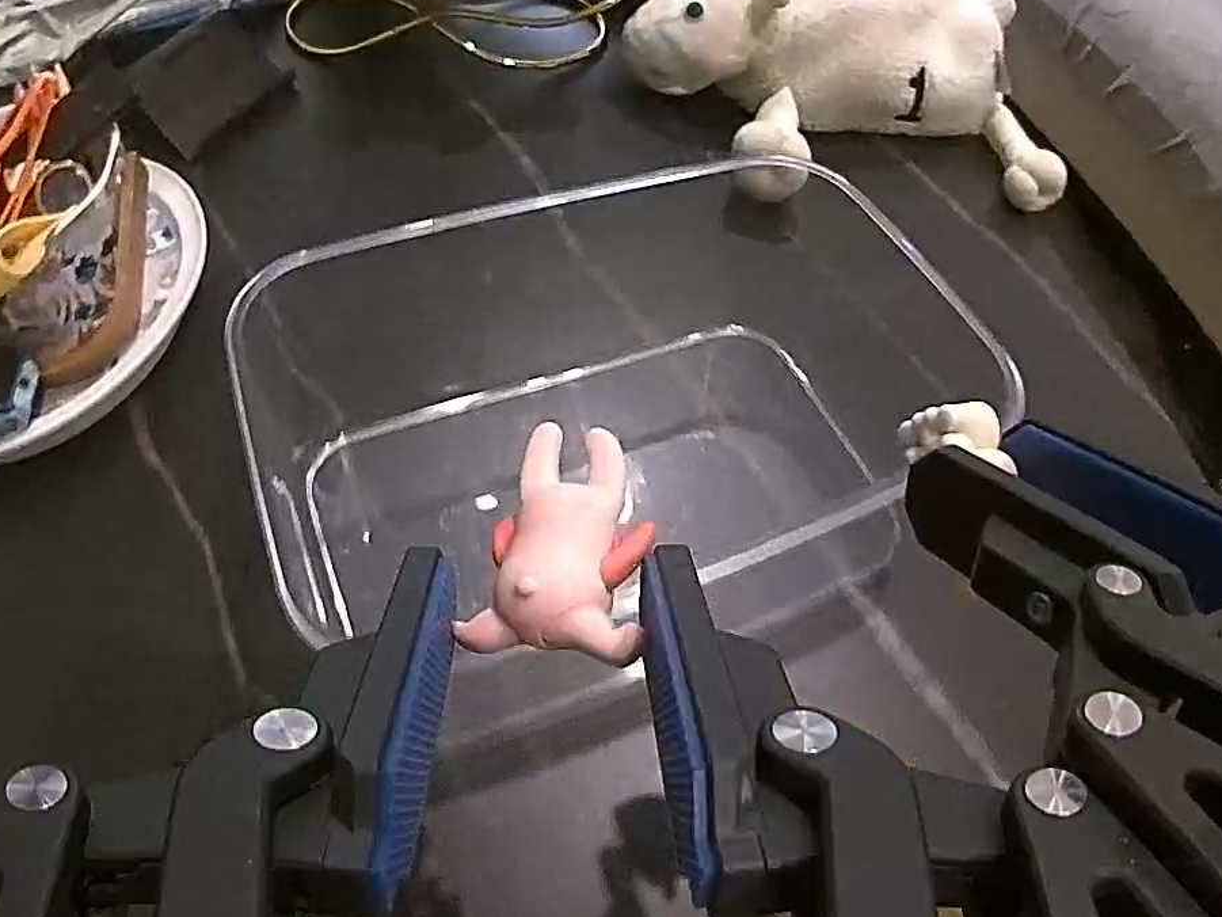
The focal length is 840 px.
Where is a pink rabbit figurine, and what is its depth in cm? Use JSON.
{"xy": [558, 569], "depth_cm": 11.6}
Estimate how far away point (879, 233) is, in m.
0.297
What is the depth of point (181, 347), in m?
0.362
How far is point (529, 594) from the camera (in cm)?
11.4
